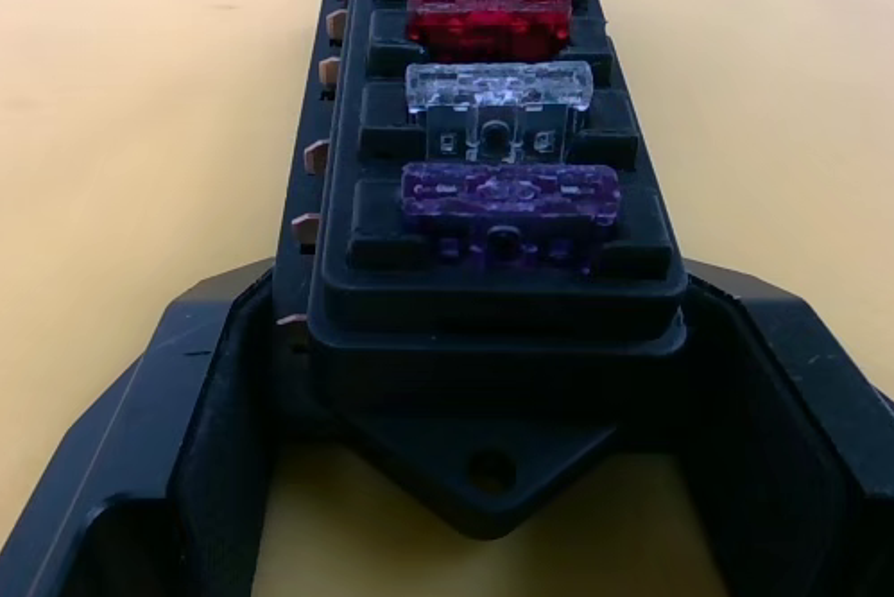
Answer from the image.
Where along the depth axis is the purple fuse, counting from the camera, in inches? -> about 2.8in
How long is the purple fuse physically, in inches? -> about 0.8in
